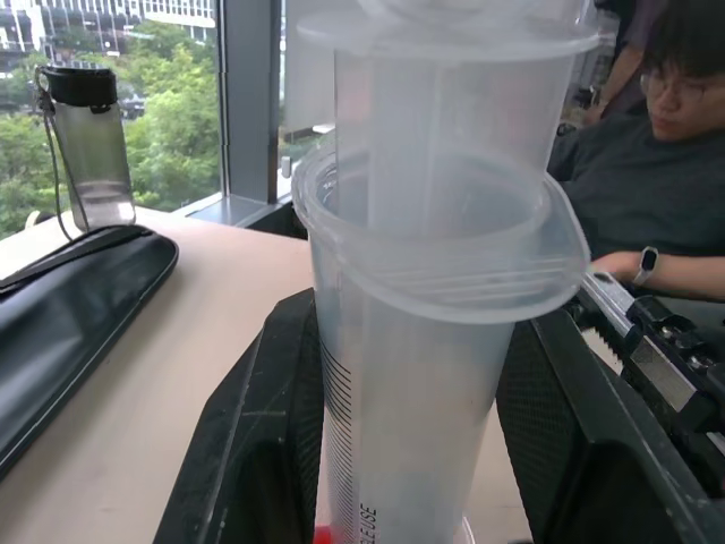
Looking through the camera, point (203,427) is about 0.063 m away.
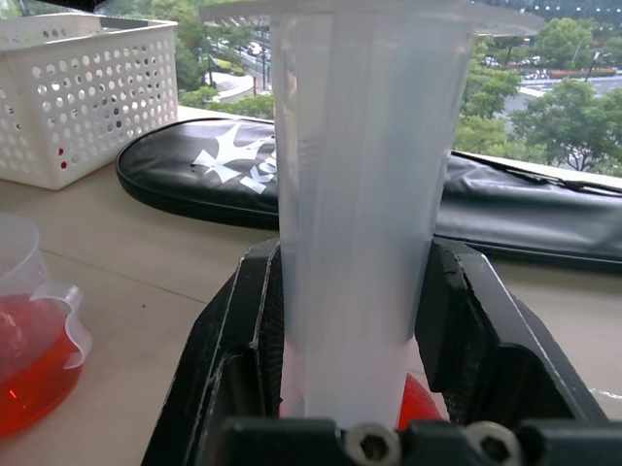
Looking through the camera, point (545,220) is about 0.300 m away.
